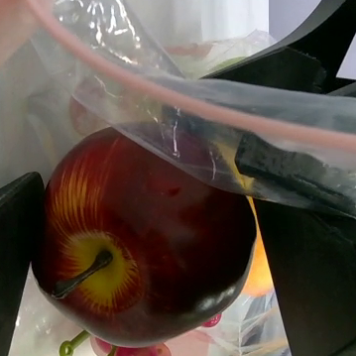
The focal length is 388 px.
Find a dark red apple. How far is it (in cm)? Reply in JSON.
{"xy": [154, 261], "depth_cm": 11.2}
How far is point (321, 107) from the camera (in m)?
0.10
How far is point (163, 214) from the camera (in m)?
0.11
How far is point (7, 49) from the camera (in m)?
0.14
